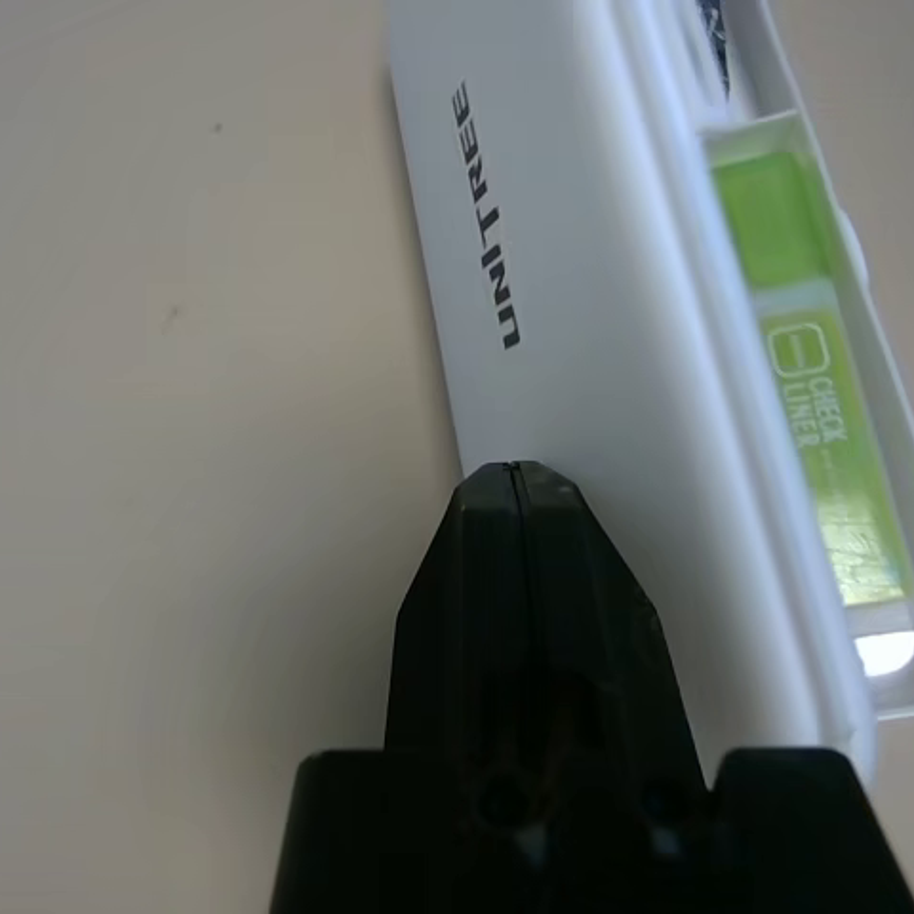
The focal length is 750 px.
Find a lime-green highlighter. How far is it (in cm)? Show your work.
Position in the image: (779, 214)
Edges: (761, 157), (894, 602)
Apparent size = sqrt((894 - 761)**2 + (602 - 157)**2) = 464 px
Actual size ~ 10.5 cm
Distance from the camera = focal length * actual size / apparent size = 750 * 10.5 / 464 = 17.0 cm
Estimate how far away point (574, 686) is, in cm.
7.3
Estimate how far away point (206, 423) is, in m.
0.198
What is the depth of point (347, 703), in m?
0.175
